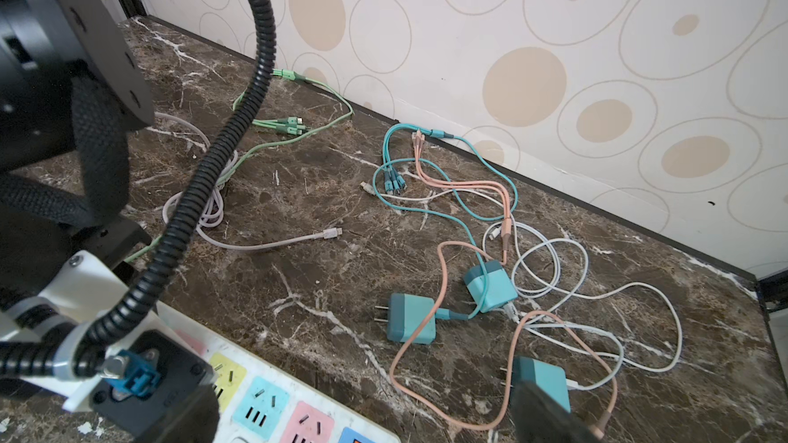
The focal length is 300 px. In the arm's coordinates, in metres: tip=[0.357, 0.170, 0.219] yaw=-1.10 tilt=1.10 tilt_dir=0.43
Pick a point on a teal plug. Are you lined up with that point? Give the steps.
Teal plug: pixel (500, 296)
Going straight down, the gripper lands at: (340, 435)
Offset right in the image ≈ 0.167 m
Offset up in the image ≈ 0.118 m
Image right, in the arm's axes = (cos(yaw), sin(yaw)) = (cos(-1.10), sin(-1.10)) = (0.454, -0.891)
Image up, in the arm's axes = (-sin(yaw), cos(yaw)) = (0.891, 0.454)
Move = offset right · image right + offset up · image up = 0.167 · (0.454, -0.891) + 0.118 · (0.891, 0.454) = (0.181, -0.095) m
Goal = tip + move = (0.357, 0.170) + (0.181, -0.095) = (0.538, 0.075) m
Distance to move = √(0.181² + (-0.095)²) = 0.204 m
Lined up (within 0.02 m)? 0.204 ≥ 0.02, so no
